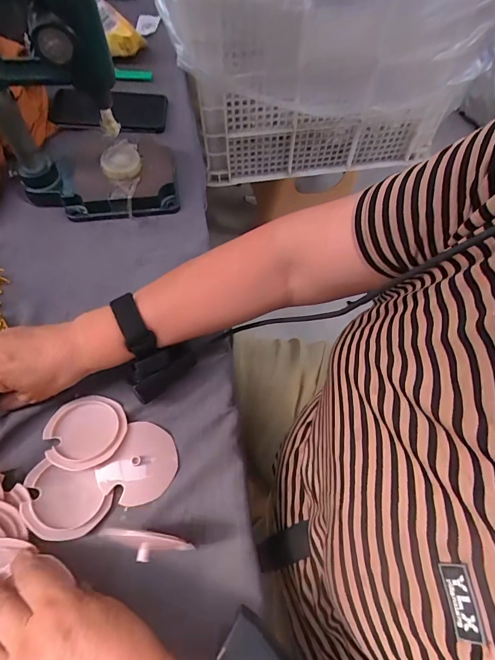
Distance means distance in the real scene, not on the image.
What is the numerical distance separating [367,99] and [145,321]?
0.672 meters

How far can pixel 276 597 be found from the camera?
427 millimetres

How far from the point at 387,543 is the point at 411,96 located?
794mm

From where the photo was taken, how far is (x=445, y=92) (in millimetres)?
767

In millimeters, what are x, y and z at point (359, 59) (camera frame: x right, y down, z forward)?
(204, -494, 688)

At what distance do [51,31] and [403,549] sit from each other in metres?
0.493

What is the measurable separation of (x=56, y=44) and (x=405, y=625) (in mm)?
522

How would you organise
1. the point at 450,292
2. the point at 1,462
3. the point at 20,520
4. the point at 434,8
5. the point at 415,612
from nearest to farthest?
1. the point at 415,612
2. the point at 450,292
3. the point at 20,520
4. the point at 1,462
5. the point at 434,8

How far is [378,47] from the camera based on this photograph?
2.202 ft

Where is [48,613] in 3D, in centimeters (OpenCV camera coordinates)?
(-13.1, 18.7, 24.8)

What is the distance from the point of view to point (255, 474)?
506 mm

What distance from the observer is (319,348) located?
531mm

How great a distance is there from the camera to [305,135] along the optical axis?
2.442 ft

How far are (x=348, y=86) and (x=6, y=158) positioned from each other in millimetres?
613

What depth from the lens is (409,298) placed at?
0.963 feet

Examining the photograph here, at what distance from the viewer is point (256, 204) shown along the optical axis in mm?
1196

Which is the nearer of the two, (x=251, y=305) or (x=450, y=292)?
(x=450, y=292)

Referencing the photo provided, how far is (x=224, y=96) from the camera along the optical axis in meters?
0.613

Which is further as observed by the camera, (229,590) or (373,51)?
(373,51)

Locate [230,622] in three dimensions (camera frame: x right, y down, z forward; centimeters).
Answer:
(-1.5, 25.0, 32.1)

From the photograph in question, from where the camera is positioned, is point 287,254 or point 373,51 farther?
point 373,51

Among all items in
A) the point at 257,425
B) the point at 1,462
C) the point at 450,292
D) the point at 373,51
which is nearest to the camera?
the point at 450,292

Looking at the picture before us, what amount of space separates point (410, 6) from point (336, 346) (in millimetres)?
625
